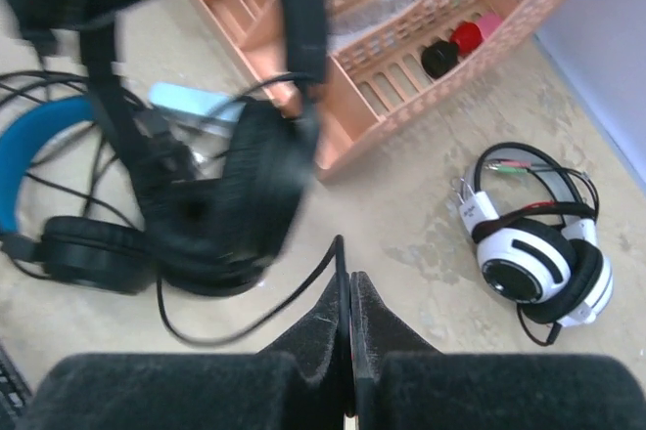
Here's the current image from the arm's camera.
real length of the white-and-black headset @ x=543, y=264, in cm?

Roughly 21.7 cm

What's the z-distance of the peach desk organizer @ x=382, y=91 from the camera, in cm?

Roughly 51.2 cm

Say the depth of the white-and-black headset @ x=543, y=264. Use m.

Roughly 0.416 m

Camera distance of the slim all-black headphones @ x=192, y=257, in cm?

Roughly 20.0 cm

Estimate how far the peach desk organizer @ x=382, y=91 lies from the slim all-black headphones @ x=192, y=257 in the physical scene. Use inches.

Roughly 14.9 in

